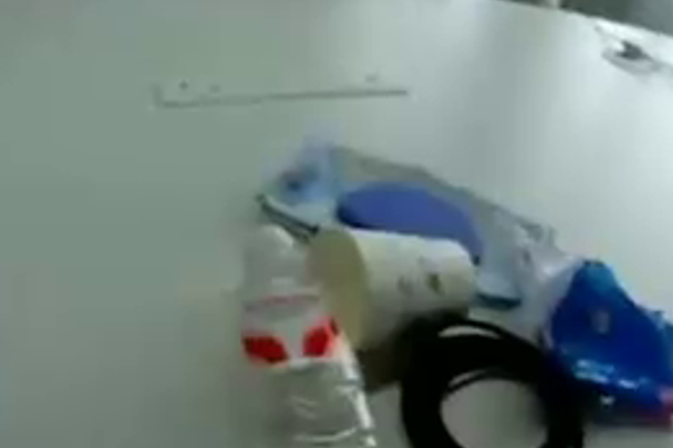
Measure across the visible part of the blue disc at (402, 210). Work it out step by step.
Actual size ~ 10.3 cm
Endpoints: (345, 195), (475, 231)
Size in pixels = sqrt((475 - 345)**2 + (231 - 195)**2) = 135 px
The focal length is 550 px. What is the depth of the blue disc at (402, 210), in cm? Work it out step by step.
Depth = focal length * actual size / size in pixels = 550 * 10.3 / 135 = 42.0 cm
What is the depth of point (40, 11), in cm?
65.7
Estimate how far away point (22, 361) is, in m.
0.243
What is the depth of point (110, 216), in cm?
35.2
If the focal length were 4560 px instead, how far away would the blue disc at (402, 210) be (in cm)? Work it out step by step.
Depth = focal length * actual size / size in pixels = 4560 * 10.3 / 135 = 347.9 cm
